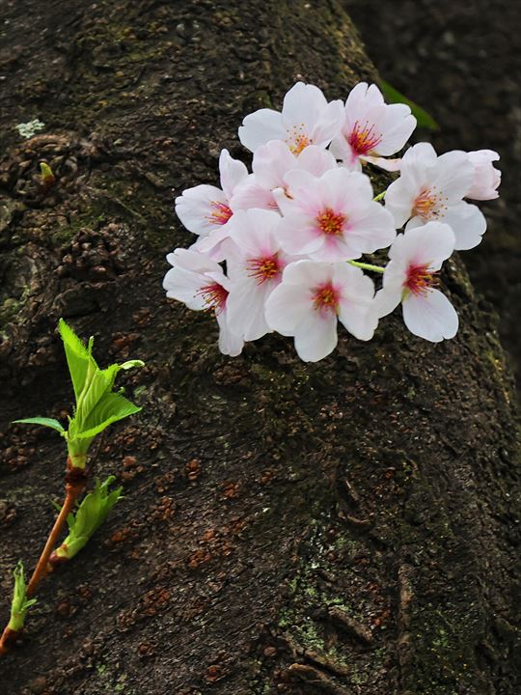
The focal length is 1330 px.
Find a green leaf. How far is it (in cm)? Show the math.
Position in the image: (89, 516)
Opposite edges: (62, 556), (115, 478)
Span in pixels = sqrt((115 - 62)^2 + (556 - 478)^2) = 94 px
Real span: about 2.7 cm
Distance from the camera = focal length * real span / span in pixels = 1330 * 2.7 / 94 = 38.2 cm
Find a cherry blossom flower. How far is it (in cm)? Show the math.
Position in the image: (253, 270)
Opposite edges: (247, 340), (258, 209)
Span in pixels = sqrt((258 - 247)^2 + (340 - 209)^2) = 131 px
Real span: about 3.4 cm
Distance from the camera = focal length * real span / span in pixels = 1330 * 3.4 / 131 = 34.5 cm
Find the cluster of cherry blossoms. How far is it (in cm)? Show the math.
Position in the image: (328, 224)
Opposite edges: (163, 282), (496, 169)
Span in pixels = sqrt((496 - 163)^2 + (282 - 169)^2) = 352 px
Real span: about 9.2 cm
Distance from the camera = focal length * real span / span in pixels = 1330 * 9.2 / 352 = 34.8 cm
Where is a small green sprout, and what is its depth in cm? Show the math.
Position in the image: (88, 398)
Opposite edges: (84, 467), (92, 338)
Span in pixels = sqrt((92 - 84)^2 + (467 - 338)^2) = 129 px
Real span: about 3.6 cm
Distance from the camera = focal length * real span / span in pixels = 1330 * 3.6 / 129 = 37.1 cm
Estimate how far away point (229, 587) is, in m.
0.385
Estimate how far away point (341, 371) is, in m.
0.403
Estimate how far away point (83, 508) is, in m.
0.383
